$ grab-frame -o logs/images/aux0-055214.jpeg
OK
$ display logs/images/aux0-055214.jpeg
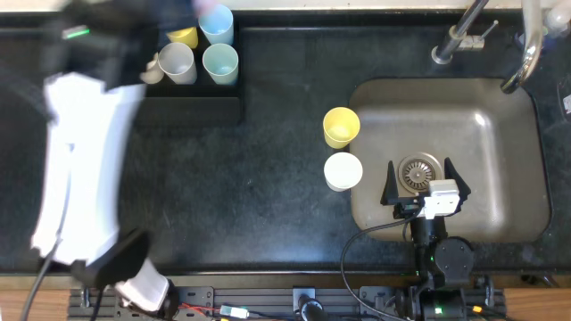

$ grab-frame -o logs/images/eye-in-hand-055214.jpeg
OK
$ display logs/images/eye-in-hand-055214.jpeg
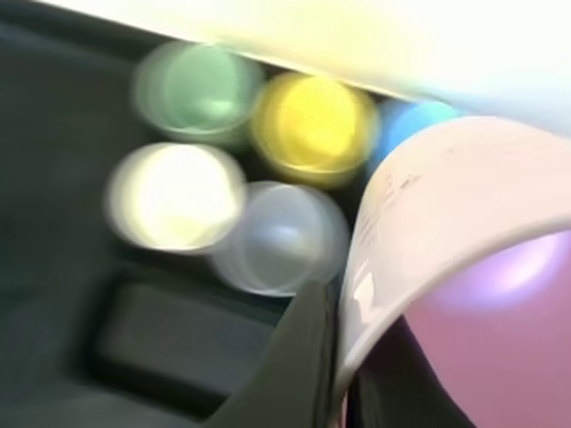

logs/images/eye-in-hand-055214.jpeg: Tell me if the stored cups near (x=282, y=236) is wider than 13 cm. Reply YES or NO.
NO
